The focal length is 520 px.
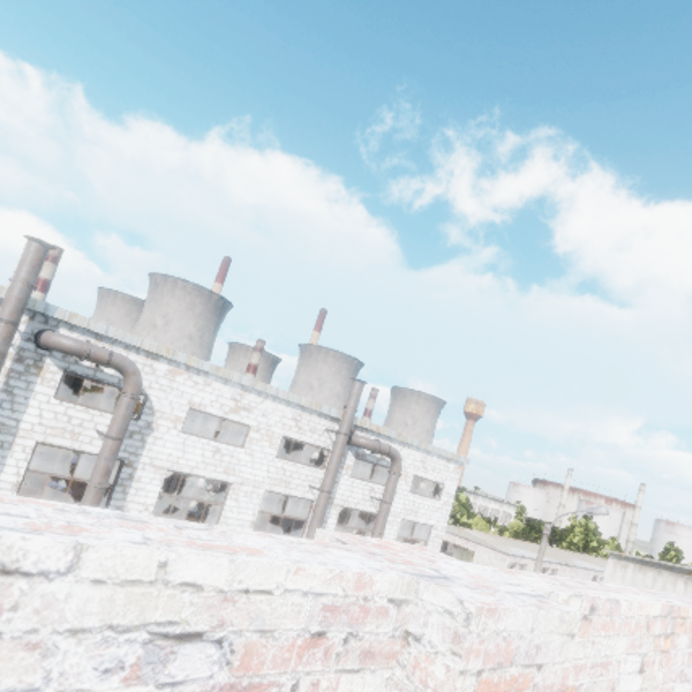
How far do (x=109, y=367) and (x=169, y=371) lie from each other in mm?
2606

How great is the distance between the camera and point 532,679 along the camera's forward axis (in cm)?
137

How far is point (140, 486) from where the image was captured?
19.8 meters

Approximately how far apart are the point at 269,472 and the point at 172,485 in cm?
1865

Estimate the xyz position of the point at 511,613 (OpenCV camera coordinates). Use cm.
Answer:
(45, 73, 130)

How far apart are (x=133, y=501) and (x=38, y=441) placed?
391 centimetres

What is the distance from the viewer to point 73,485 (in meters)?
29.2

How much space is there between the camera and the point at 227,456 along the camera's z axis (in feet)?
72.0

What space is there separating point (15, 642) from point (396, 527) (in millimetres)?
28894

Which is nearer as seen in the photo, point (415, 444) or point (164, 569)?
point (164, 569)

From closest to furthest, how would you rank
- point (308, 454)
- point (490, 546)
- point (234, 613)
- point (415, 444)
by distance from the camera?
point (234, 613), point (415, 444), point (490, 546), point (308, 454)

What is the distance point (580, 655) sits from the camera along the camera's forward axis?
1.94 m

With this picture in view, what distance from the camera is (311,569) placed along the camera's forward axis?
1.16 m

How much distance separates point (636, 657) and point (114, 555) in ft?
8.36

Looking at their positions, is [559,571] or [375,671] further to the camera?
[559,571]

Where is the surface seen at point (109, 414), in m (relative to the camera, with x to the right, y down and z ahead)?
(-8.45, 2.63, 19.27)

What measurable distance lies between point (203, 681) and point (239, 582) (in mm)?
199

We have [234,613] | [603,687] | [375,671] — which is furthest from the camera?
[603,687]

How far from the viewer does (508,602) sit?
1.38 m

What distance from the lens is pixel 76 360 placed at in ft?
61.4

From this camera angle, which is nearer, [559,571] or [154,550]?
[154,550]

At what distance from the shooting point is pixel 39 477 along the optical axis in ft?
112

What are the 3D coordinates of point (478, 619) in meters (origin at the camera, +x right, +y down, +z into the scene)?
(0.33, 0.69, 1.22)
